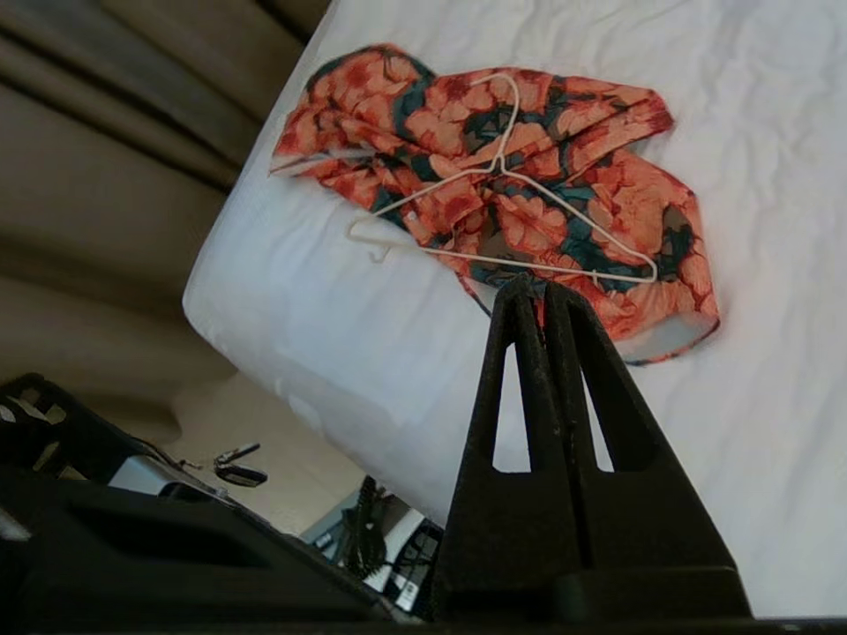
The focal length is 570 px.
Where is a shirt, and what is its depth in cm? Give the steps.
Pixel: (637, 204)
Edges: (475, 299), (552, 74)
Size in the image = √((552 - 475)² + (299 - 74)²) = 238 px
Real size ≈ 27.5 cm
Depth = focal length · real size / size in the image = 570 · 27.5 / 238 = 65.9 cm
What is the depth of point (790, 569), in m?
0.51
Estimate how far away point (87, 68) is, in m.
1.07
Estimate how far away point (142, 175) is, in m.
1.22
